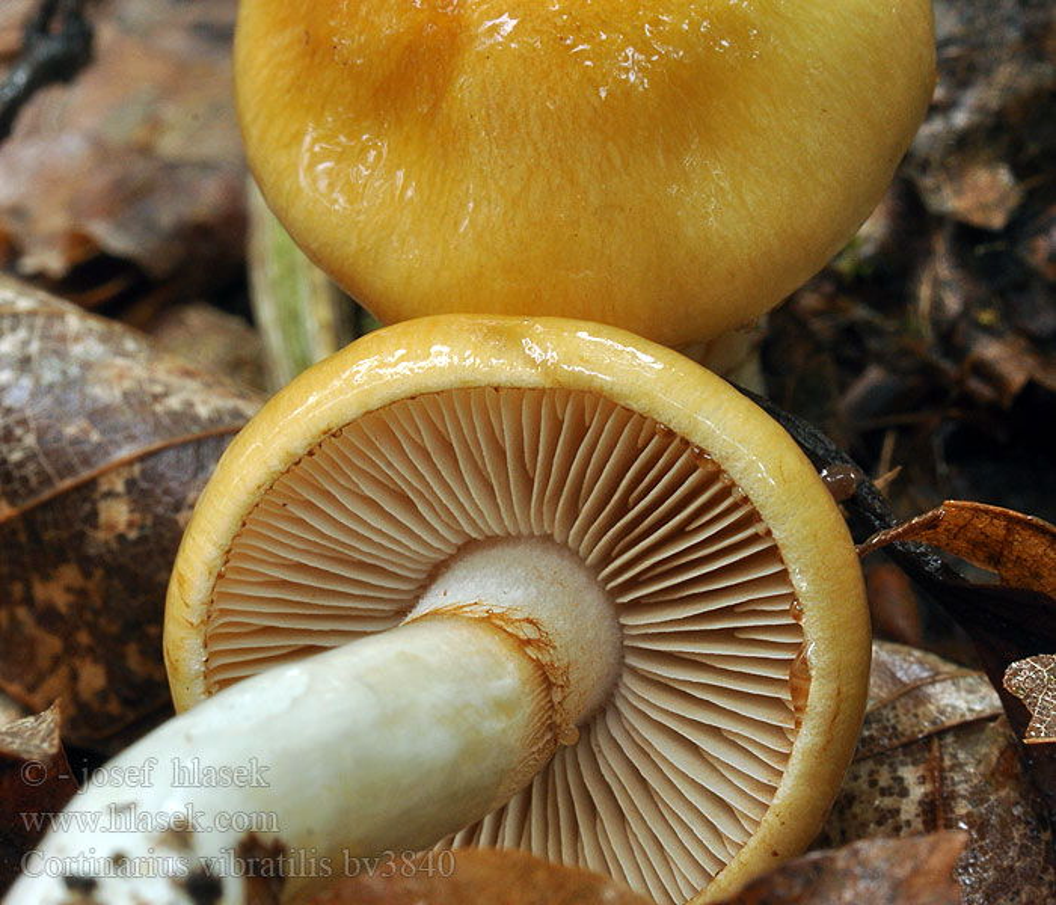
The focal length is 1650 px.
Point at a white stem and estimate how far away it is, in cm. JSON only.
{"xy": [337, 754], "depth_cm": 9.0}
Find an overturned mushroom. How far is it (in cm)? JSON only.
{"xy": [500, 625], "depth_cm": 10.2}
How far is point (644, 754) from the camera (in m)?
0.11
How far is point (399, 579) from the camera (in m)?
0.11
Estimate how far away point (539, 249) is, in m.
0.10
